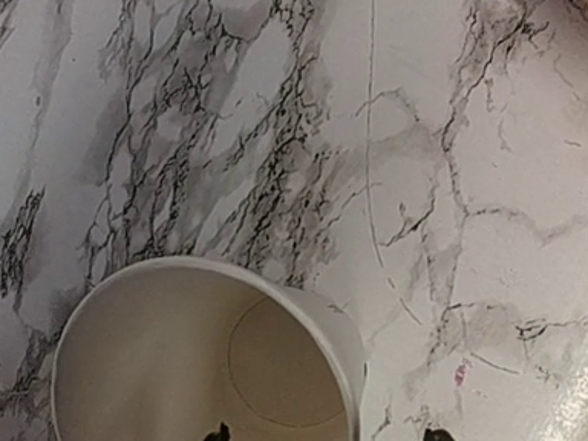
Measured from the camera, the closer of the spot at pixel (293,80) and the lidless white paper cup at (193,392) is the lidless white paper cup at (193,392).
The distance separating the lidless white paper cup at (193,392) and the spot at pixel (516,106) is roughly 0.180 metres.
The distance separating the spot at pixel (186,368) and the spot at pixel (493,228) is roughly 0.137 metres.
